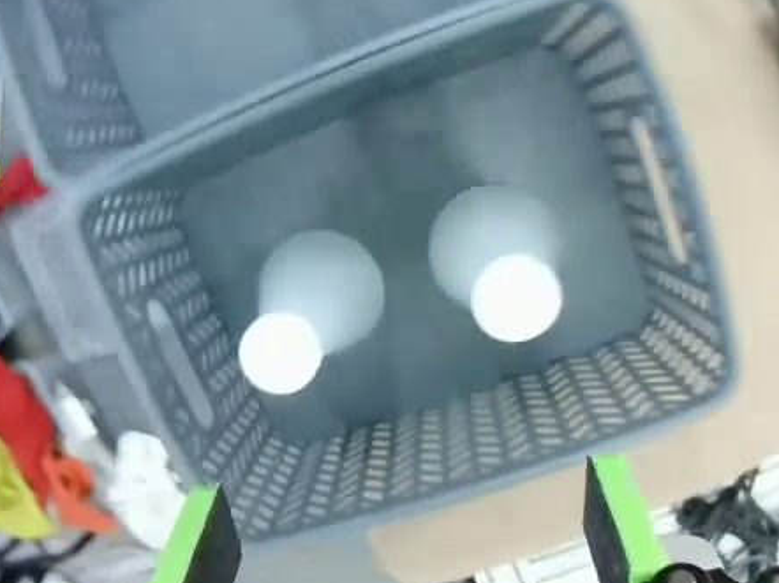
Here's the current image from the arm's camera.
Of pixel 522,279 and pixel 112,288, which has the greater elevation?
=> pixel 522,279
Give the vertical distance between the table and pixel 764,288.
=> about 0.0 centimetres
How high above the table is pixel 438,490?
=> about 12.5 centimetres
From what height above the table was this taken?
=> about 42.3 centimetres
